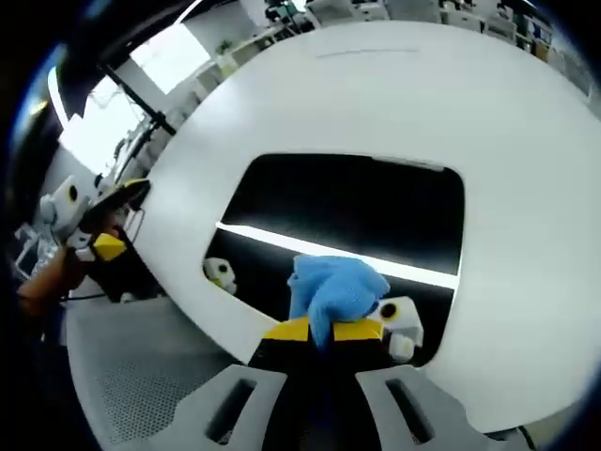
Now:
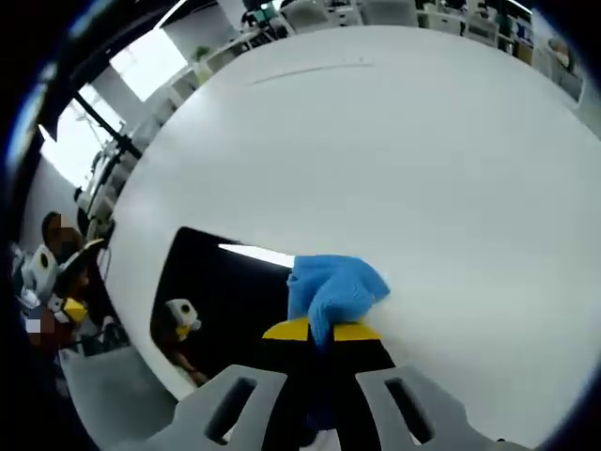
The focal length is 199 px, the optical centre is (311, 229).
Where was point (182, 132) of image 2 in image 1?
[234, 98]
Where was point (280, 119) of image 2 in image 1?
[350, 80]
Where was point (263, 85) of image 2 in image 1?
[319, 60]
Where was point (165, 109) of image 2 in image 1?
[190, 102]
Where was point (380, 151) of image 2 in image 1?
[443, 103]
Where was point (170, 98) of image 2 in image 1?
[194, 91]
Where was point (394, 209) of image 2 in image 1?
[463, 136]
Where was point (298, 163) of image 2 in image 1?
[380, 105]
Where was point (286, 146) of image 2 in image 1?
[365, 95]
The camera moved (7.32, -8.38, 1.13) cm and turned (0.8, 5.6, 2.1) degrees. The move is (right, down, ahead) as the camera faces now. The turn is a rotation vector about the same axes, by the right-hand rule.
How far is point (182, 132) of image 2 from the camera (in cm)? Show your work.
Same point in image 1: (234, 98)
Lens distortion: too large to triangulate
Depth by eye ≈ 38.3 cm
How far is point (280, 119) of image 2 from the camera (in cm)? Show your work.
Same point in image 1: (350, 80)
Lens distortion: too large to triangulate
Depth by eye ≈ 24.8 cm
